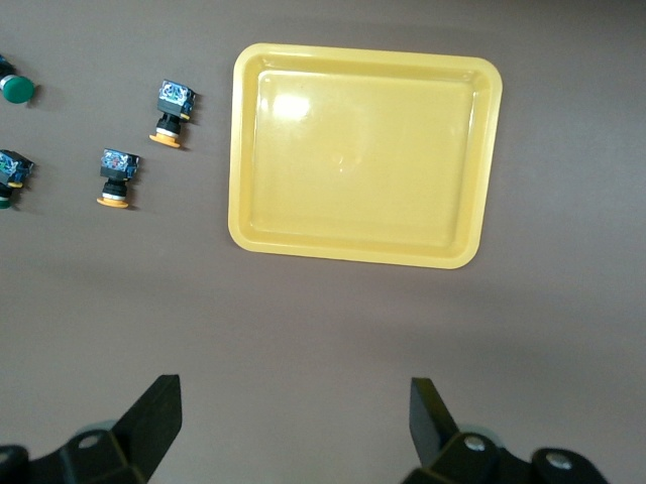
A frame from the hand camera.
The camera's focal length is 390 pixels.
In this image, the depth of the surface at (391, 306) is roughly 56.0 centimeters.
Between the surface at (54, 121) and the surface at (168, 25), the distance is 21.2 centimeters.
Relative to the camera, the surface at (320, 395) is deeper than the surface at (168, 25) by 7.7 centimeters.
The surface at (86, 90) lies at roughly 53.5 centimeters from the camera.
